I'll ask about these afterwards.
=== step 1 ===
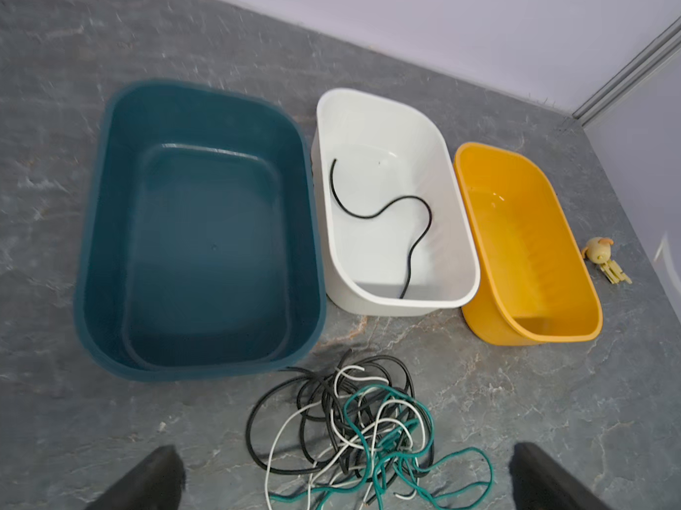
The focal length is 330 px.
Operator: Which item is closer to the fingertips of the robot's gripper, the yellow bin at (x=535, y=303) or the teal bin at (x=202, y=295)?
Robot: The teal bin
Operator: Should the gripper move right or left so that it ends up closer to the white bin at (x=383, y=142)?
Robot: Right
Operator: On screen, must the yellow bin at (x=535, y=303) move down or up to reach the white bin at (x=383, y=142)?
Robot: Up
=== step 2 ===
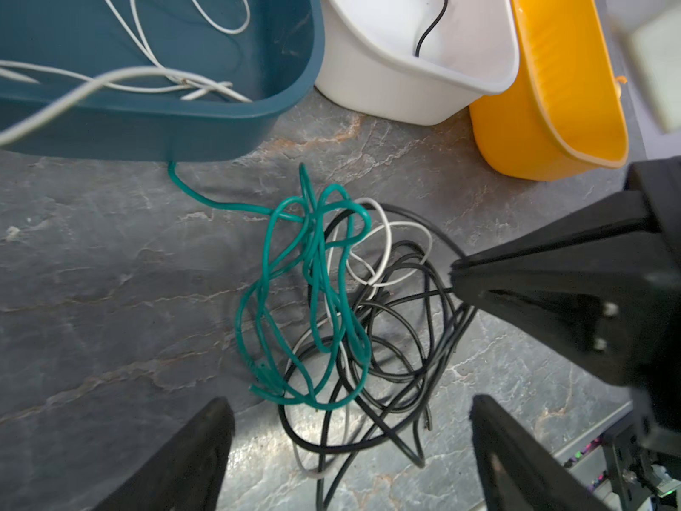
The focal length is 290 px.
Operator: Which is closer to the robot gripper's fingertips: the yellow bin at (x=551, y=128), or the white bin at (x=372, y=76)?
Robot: The white bin
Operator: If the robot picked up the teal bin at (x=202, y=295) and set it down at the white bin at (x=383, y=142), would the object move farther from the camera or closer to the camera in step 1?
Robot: Farther
